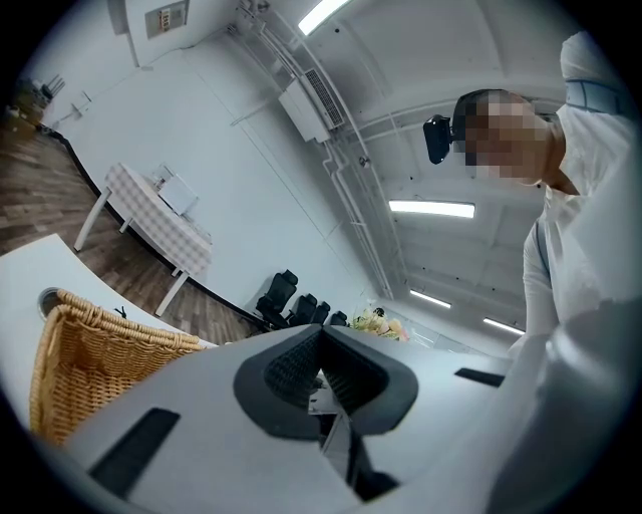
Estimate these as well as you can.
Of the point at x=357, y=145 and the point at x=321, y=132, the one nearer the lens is the point at x=321, y=132.
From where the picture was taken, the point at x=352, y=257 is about 3.85 m away.
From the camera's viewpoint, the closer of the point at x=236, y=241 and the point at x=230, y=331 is the point at x=230, y=331.
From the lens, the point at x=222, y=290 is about 2.02 m away.
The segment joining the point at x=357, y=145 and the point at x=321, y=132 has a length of 0.83 m.
